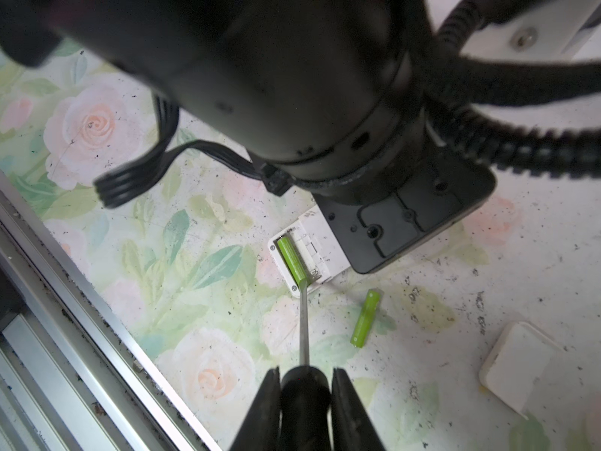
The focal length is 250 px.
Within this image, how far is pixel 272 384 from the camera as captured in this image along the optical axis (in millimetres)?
81

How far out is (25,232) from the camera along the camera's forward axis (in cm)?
25.5

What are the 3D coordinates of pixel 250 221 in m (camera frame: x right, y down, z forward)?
(-0.046, -0.003, 0.235)

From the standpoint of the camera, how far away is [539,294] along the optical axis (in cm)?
19.7

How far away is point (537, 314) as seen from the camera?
0.193m

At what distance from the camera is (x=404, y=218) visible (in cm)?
10.8

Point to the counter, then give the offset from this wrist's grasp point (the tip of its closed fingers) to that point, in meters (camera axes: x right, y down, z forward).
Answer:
[537, 254], offset (0.197, -0.033, 0.113)

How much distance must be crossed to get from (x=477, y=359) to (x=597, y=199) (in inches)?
6.60

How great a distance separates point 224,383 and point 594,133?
23.9 centimetres

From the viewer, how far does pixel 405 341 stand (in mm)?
197

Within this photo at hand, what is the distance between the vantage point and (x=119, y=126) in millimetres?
275

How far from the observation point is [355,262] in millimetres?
116

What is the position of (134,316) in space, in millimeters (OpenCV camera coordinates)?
(-147, 76, 223)

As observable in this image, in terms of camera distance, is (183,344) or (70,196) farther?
(70,196)

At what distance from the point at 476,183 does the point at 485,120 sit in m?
0.039

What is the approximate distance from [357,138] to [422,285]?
7.00 inches

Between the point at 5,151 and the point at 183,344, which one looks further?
the point at 5,151

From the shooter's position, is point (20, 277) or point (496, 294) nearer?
point (496, 294)
